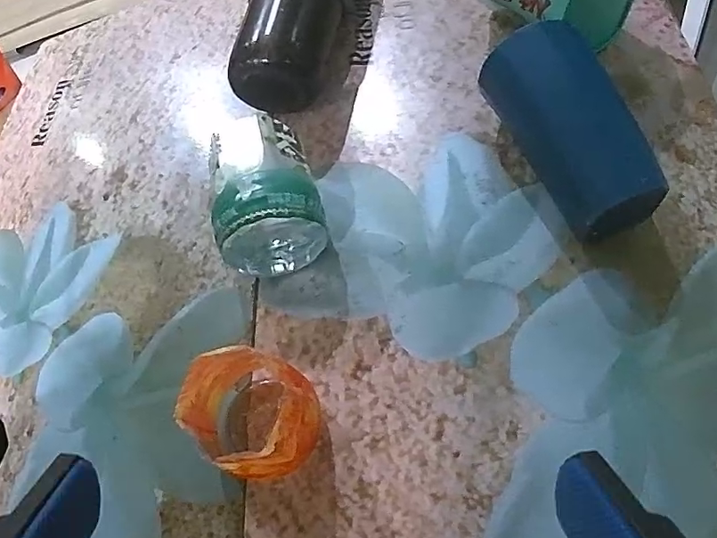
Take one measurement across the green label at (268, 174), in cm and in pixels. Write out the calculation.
Actual span ≈ 5.4 cm
Opposite edges: (213, 186), (307, 167)
Span in pixels = √((307 - 213)² + (186 - 167)²) = 96 px
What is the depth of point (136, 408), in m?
0.329
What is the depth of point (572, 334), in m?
0.278
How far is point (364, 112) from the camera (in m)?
0.370
